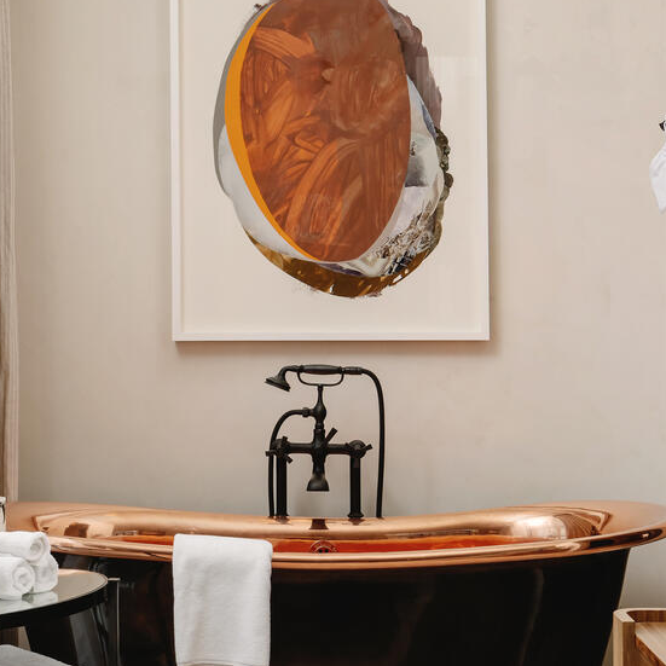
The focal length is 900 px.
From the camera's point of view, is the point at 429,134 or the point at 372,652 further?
the point at 429,134

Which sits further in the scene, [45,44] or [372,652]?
[45,44]

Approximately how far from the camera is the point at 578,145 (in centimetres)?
269

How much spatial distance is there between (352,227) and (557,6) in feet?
2.95

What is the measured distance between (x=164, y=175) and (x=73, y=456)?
87 centimetres

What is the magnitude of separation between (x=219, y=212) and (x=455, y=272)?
72 cm

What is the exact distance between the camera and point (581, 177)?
106 inches

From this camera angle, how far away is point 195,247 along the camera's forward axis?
8.72ft

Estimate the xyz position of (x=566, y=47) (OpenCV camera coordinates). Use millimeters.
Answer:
(692, -846, 2698)

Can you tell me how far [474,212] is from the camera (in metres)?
2.67

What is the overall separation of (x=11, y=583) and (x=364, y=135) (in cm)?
167

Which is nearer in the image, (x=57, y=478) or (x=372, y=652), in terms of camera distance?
(x=372, y=652)

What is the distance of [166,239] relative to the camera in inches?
106

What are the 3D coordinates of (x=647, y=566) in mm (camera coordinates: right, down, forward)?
(916, 680, 2620)

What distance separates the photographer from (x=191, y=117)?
8.75 feet

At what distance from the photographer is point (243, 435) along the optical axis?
2648 mm

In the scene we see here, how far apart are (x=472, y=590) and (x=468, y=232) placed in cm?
112

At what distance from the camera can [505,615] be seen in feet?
6.43

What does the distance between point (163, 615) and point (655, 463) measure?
152 centimetres

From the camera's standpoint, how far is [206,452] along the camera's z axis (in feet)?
8.68

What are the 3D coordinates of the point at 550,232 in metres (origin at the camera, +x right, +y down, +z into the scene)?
(0.65, -0.30, 2.69)
